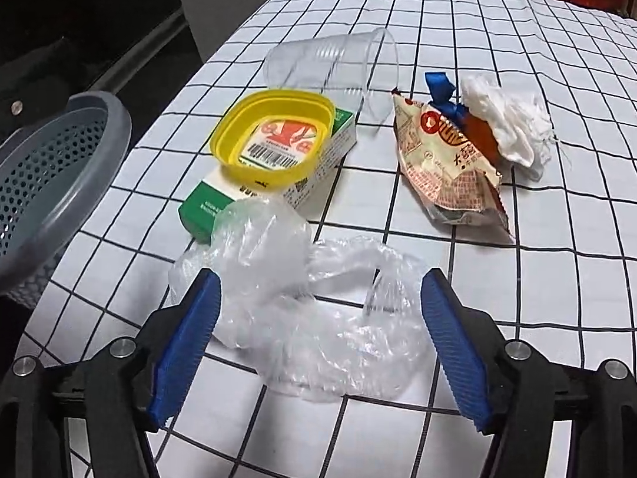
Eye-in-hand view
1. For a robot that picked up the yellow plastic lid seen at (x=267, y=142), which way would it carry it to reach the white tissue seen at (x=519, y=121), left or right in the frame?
Right.
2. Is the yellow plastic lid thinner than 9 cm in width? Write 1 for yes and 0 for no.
1
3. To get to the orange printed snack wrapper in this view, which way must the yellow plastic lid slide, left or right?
Right.
